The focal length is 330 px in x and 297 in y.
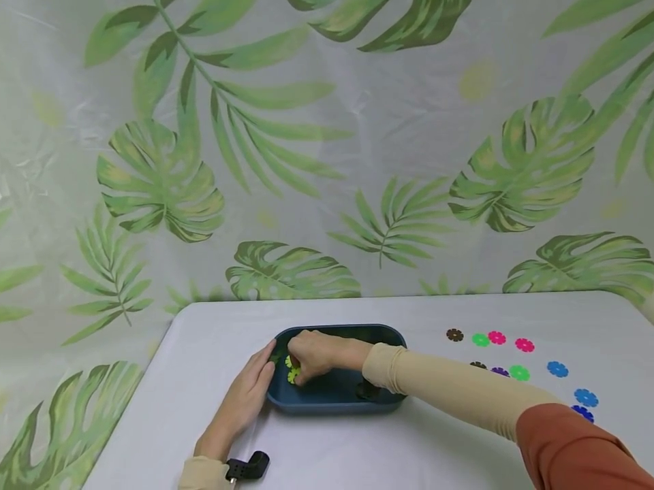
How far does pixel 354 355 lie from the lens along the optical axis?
1.565 feet

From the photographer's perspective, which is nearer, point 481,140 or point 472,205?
point 481,140

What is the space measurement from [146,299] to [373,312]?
18.28 inches

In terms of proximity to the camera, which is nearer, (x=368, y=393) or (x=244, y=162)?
(x=368, y=393)

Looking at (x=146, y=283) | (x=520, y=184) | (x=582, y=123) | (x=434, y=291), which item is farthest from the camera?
(x=434, y=291)

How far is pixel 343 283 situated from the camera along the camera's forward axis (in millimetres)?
738

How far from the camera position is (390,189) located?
55.8 cm

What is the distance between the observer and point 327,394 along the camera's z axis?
22.32 inches

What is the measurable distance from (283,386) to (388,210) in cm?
39.4

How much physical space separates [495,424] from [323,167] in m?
0.444

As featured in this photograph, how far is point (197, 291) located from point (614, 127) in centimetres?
85.3

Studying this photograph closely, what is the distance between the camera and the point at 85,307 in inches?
18.95

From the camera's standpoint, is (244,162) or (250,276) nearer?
(244,162)

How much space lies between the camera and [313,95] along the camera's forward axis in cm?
47.1

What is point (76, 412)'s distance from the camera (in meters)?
0.462

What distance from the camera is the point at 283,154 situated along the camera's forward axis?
53.4 centimetres

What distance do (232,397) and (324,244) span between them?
1.093 feet

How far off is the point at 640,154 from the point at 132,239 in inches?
33.34

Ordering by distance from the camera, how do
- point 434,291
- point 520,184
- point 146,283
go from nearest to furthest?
point 520,184
point 146,283
point 434,291

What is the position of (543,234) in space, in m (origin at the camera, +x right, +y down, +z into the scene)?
(0.412, -0.022, 0.620)

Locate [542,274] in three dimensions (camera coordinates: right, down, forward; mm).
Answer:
(462, 70, 700)

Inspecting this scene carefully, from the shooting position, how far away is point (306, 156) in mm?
530

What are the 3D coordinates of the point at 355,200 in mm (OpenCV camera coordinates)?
(50, -87, 575)
